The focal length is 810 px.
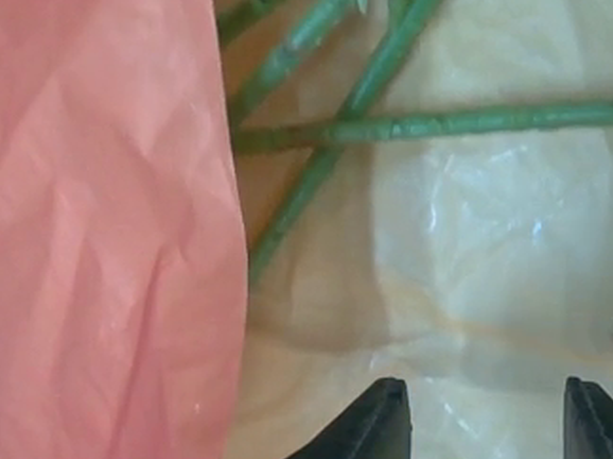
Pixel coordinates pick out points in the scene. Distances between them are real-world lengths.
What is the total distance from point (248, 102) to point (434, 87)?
0.04 meters

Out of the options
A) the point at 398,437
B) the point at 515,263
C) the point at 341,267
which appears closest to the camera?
the point at 398,437

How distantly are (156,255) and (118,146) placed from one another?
0.85 inches

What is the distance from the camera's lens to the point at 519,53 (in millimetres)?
142

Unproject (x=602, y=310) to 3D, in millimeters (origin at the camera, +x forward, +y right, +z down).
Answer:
(144, 55, 15)

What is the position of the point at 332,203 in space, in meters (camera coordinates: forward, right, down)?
(0.169, 0.006, -0.005)

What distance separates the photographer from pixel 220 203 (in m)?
0.15

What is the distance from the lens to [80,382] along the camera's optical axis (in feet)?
0.60

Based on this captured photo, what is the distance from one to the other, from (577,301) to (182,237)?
7.5cm

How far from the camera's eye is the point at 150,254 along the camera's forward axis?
0.17 meters

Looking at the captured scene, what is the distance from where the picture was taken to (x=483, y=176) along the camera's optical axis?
15.1cm

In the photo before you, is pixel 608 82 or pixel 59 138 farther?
pixel 59 138

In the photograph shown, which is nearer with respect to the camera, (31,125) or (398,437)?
(398,437)

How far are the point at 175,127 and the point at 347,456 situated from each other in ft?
0.25

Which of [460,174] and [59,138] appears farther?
[59,138]

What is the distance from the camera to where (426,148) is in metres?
0.15

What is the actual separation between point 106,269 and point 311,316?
0.04m

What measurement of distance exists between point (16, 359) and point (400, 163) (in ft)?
0.32

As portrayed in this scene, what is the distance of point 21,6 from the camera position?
17.4cm

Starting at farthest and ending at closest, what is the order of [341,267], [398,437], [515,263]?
[341,267] → [515,263] → [398,437]

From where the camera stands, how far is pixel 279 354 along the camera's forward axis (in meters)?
0.18

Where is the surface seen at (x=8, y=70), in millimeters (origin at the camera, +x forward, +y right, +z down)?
(178, -56, -30)

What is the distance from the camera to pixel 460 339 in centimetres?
16.0
